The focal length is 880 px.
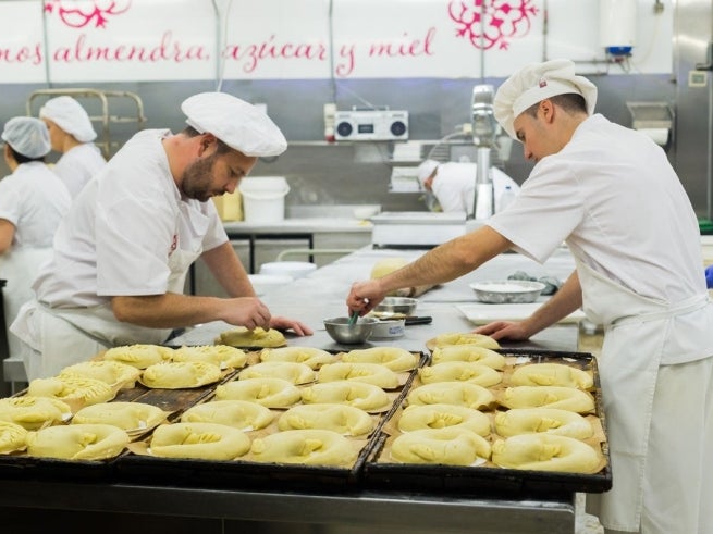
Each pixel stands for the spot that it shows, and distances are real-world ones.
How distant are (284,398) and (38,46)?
6226 millimetres

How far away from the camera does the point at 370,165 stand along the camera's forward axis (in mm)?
7232

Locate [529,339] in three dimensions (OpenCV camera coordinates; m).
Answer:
(0.52, 0.22, 2.64)

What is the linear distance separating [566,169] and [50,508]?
1.40 meters

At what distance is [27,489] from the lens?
152 cm

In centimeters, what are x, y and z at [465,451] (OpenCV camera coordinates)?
(19, 32, 151)

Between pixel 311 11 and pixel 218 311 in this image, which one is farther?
pixel 311 11

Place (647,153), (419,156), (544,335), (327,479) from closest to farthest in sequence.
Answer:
(327,479)
(647,153)
(544,335)
(419,156)

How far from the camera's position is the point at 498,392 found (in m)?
2.03

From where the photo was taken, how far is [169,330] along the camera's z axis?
9.82 ft

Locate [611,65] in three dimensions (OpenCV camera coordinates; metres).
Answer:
(1.99, -1.57, 6.87)

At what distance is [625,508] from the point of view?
7.16 ft

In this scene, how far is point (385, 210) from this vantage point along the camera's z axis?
7.25 m

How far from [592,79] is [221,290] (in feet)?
11.0

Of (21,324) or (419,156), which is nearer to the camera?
(21,324)

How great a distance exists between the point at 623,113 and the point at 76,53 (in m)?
4.45

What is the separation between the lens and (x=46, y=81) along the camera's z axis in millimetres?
7258

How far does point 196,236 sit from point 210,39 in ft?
15.2

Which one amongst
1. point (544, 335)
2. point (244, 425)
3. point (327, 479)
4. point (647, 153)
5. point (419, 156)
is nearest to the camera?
point (327, 479)

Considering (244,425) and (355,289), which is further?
(355,289)

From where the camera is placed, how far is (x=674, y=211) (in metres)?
2.20

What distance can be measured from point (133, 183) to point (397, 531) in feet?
4.67

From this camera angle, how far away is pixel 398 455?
1528mm
